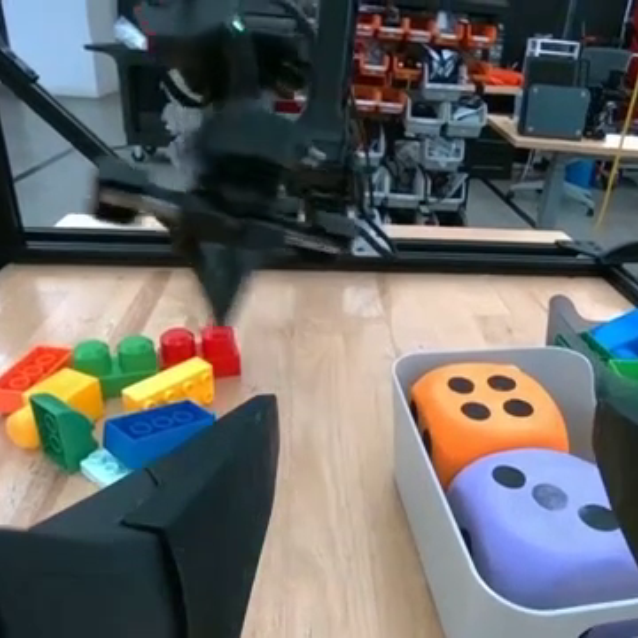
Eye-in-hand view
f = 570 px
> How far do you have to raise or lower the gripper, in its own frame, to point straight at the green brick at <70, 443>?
down: 14.4 cm
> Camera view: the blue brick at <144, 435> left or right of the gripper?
left
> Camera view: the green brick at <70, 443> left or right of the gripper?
left
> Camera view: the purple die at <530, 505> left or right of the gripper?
right
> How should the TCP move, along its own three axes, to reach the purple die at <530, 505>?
right: 5.5 cm; down: 11.3 cm; forward: 11.8 cm
